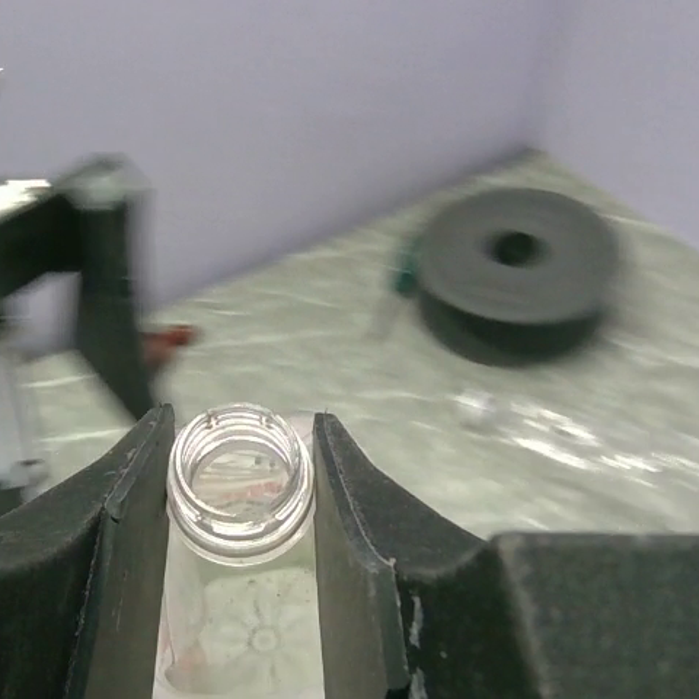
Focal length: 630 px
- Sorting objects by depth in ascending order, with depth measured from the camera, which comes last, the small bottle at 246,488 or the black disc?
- the black disc
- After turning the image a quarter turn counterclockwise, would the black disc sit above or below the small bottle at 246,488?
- above
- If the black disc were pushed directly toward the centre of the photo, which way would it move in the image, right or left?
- left
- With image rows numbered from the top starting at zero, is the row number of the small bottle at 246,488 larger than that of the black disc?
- yes
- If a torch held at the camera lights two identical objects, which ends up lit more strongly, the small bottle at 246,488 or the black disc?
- the small bottle
